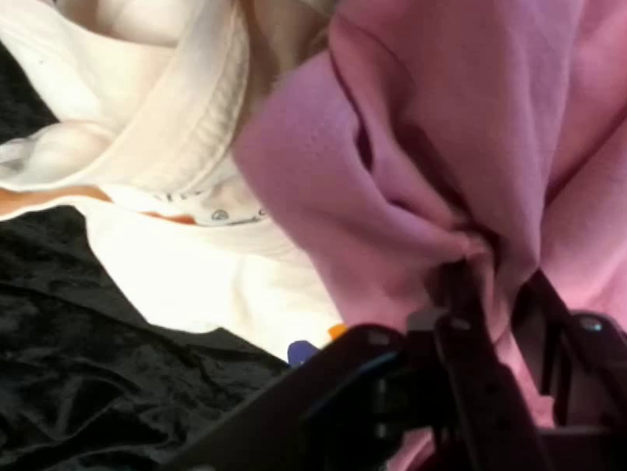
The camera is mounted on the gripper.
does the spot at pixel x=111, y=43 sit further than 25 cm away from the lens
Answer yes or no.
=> No.
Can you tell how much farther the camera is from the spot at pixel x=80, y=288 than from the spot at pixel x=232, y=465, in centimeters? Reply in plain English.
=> 25.5 cm behind.
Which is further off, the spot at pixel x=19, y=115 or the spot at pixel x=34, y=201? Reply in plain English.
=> That's the spot at pixel x=19, y=115.
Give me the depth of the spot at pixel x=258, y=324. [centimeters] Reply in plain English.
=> Around 25.8 cm.
